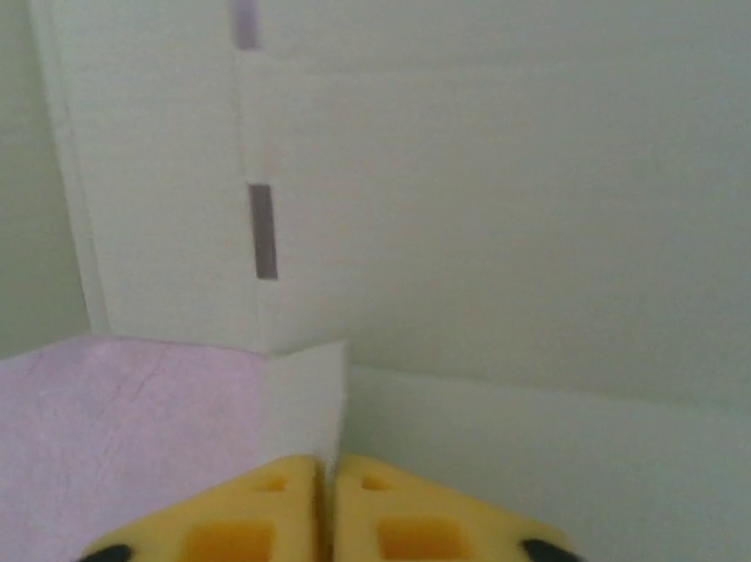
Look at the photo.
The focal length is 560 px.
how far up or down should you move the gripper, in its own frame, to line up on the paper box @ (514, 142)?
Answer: Move 49 millimeters up.
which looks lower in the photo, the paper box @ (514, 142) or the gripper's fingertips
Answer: In the photo, the gripper's fingertips appear lower than the paper box @ (514, 142).
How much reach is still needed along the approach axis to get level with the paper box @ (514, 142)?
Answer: 35 millimeters or so.
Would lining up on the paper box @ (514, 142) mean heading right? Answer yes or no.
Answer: Yes.
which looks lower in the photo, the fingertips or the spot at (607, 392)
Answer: In the photo, the fingertips appear lower than the spot at (607, 392).
